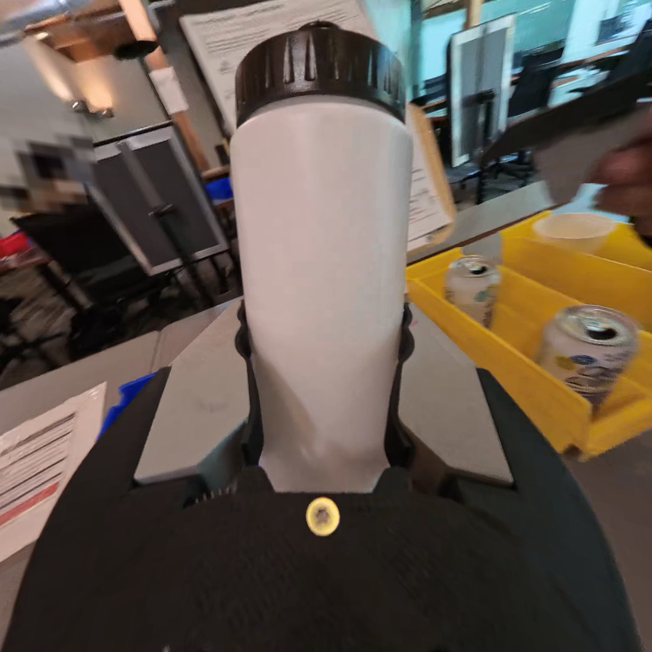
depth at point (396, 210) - 0.095 m
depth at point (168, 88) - 3.553 m
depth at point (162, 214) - 0.678 m
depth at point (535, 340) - 0.346 m
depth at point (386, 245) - 0.095 m
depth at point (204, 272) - 2.963 m
